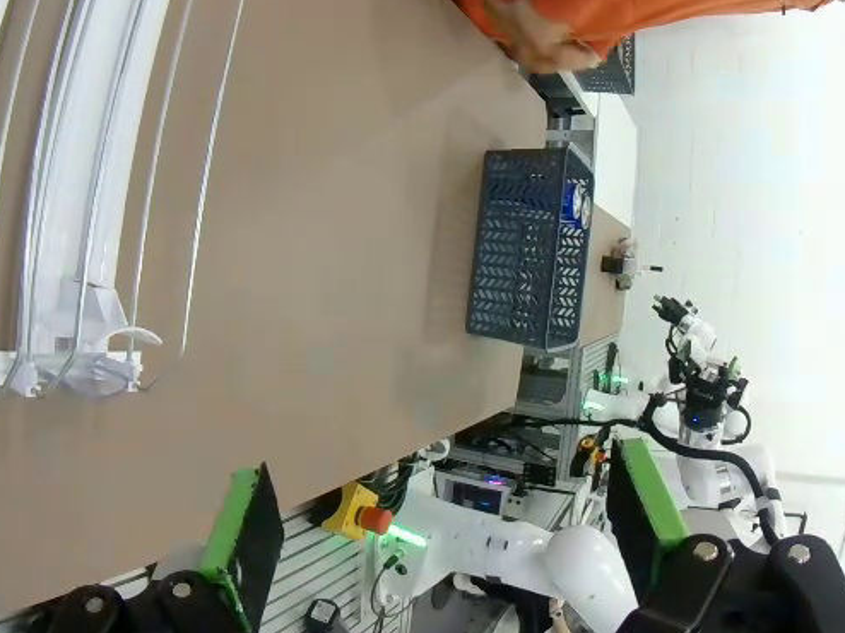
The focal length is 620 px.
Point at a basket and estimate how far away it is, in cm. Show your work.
Pixel: (531, 252)
Edge pixels: (520, 343), (542, 149)
Span in pixels = √((542 - 520)² + (343 - 149)²) = 195 px
Actual span ≈ 27.8 cm
Distance = focal length × actual span / span in pixels = 620 × 27.8 / 195 = 88.4 cm
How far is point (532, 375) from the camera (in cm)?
290.8
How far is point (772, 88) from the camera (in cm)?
403.8
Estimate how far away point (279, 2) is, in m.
0.46
